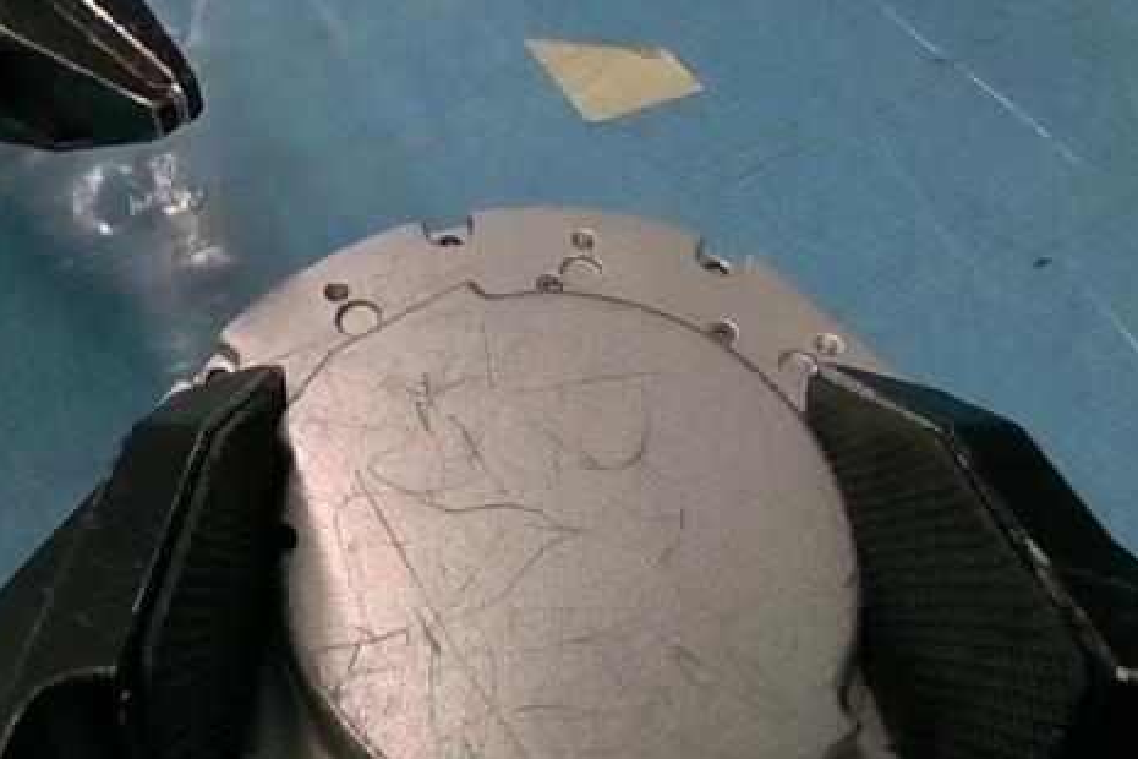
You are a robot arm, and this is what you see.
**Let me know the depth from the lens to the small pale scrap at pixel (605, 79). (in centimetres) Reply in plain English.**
The small pale scrap at pixel (605, 79) lies at roughly 19.2 centimetres from the camera.

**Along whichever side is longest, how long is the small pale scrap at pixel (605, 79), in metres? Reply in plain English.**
A ruler laid along the small pale scrap at pixel (605, 79) would read about 0.029 metres.

